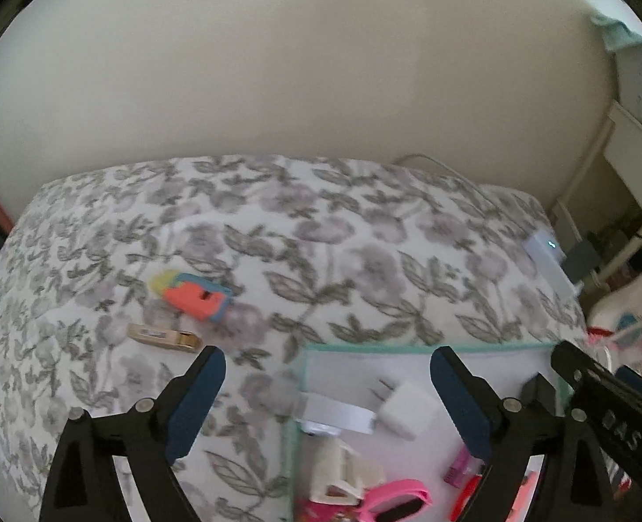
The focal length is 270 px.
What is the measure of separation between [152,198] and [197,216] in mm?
118

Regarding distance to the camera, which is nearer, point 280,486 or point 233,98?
point 280,486

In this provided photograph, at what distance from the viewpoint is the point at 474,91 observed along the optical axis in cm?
31.1

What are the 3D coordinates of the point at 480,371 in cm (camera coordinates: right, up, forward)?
(16.4, -11.1, 22.6)

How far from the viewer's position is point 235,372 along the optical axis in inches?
9.12

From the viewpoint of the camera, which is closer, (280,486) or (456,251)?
(280,486)

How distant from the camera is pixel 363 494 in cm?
14.3

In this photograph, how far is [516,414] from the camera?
5.7cm

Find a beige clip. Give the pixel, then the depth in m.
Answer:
(164, 337), 0.228 m

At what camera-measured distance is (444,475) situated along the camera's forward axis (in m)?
0.169

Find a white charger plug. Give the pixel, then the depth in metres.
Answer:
(404, 410), 0.187 metres

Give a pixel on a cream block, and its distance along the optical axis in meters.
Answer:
[340, 469], 0.150 meters

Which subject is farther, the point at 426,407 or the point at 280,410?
the point at 280,410

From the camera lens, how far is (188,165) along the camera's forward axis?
413 millimetres

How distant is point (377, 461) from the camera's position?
0.183m

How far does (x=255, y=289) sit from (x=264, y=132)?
0.283m

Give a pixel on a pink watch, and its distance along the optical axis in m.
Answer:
(397, 500), 0.159 m

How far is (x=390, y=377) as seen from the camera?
227mm

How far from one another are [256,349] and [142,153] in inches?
18.94

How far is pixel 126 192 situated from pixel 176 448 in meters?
0.482

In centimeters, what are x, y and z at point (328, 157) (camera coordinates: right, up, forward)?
(1.1, 16.8, 41.7)
